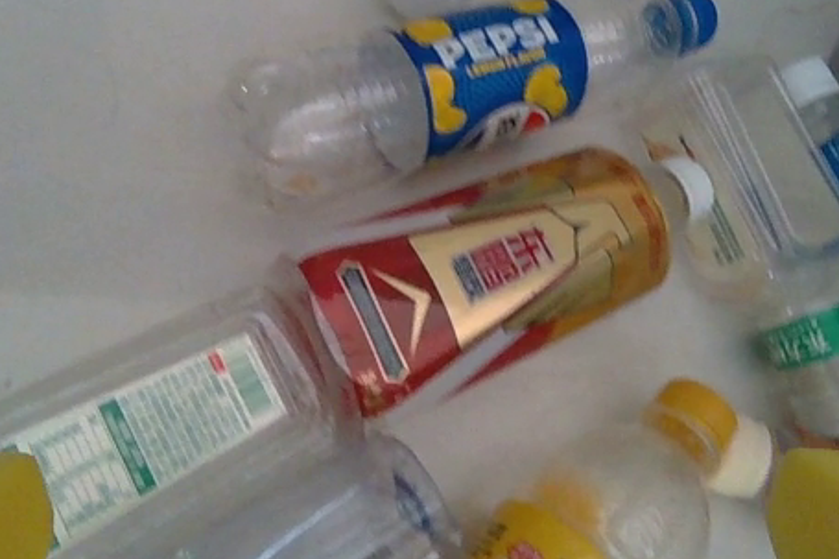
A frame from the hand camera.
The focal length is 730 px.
- With y measured downward from the top of the image, whose center has the lower y number, the white label at (x=124, y=445) or the blue Pepsi label at (x=504, y=67)?
= the blue Pepsi label
- Seen from the wrist camera, should the robot steer its gripper right or left to approach the white label at (x=124, y=445)?
= left
